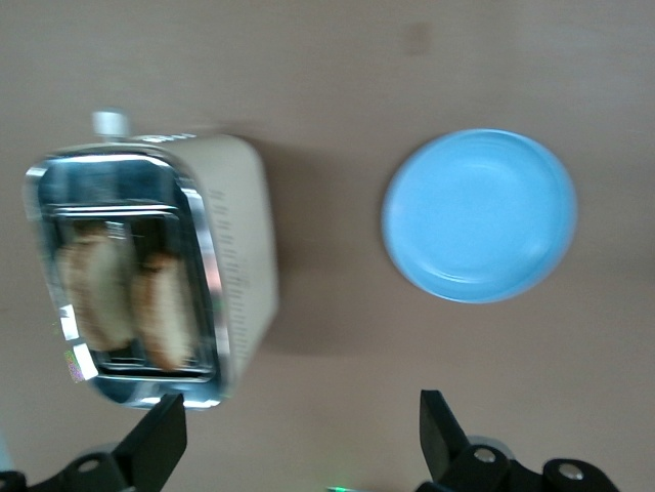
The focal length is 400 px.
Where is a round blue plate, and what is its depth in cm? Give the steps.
Pixel: (478, 209)
Endpoints: (478, 129), (478, 301)
Apparent size = 301 - 129 = 172 px
True size ≈ 20.0 cm
Depth = focal length × true size / apparent size = 400 × 20.0 / 172 = 46.5 cm
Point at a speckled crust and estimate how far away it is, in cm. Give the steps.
Pixel: (160, 289)
Endpoints: (153, 254), (173, 370)
Apparent size = √((173 - 153)² + (370 - 254)²) = 118 px
True size ≈ 9.8 cm
Depth = focal length × true size / apparent size = 400 × 9.8 / 118 = 33.2 cm
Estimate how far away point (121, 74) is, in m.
0.457
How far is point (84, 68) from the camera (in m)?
0.460
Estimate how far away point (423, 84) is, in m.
0.423
